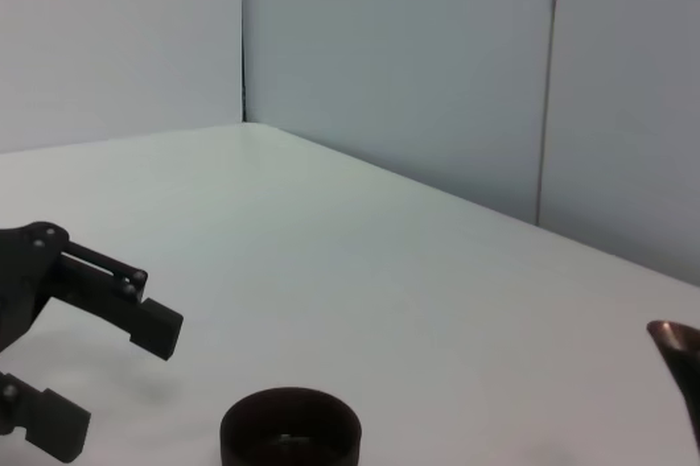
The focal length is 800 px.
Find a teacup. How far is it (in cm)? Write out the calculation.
Location: (291, 434)
Edge pixels: (221, 426), (361, 426)
Size in the image = 361 - 221 = 140 px
Physical size: about 5.2 cm
Depth = focal length * physical size / size in the image = 800 * 5.2 / 140 = 29.7 cm
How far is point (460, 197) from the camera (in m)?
0.662
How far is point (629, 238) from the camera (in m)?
0.539
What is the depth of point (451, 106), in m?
0.650
